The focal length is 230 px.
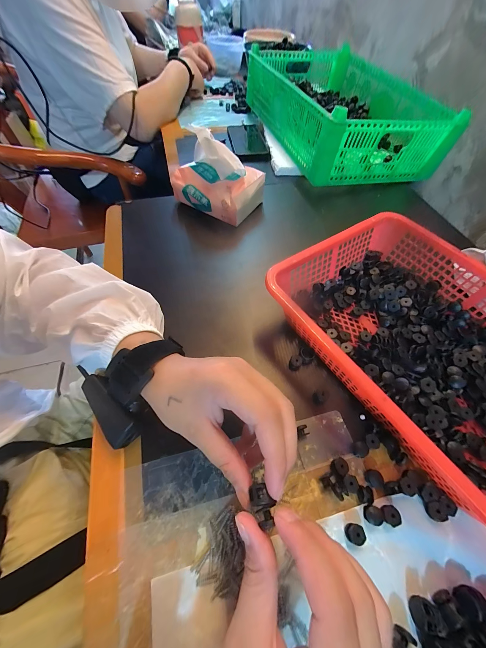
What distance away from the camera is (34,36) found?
0.465 m

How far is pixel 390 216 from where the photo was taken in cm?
30.1

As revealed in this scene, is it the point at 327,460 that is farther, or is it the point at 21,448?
the point at 21,448

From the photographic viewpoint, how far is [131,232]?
48.9 centimetres

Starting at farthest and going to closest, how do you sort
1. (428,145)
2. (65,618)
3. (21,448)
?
(428,145) → (21,448) → (65,618)

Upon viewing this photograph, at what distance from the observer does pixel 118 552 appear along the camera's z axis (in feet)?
0.594

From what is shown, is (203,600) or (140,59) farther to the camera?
(140,59)

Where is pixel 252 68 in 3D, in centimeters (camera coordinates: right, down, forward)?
(2.3, -65.0, 58.7)

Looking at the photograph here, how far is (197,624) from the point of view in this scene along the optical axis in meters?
0.162

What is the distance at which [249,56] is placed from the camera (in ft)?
1.875

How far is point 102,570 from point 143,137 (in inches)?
32.25

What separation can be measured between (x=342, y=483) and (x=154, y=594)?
167 millimetres

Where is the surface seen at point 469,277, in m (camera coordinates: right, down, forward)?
(0.263, -0.054, 0.268)

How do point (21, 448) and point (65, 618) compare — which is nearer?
point (65, 618)

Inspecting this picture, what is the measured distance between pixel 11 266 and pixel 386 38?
989mm

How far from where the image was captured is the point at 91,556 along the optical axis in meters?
0.181

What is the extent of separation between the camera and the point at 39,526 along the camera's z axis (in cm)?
26.0

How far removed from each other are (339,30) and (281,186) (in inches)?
24.99

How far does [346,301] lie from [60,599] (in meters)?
0.456

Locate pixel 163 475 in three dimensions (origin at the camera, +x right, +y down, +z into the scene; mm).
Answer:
(-72, 138, 209)

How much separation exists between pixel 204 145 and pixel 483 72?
0.516 meters

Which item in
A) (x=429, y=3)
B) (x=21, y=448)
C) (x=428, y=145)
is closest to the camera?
(x=21, y=448)

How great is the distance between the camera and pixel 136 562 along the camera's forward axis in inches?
7.01
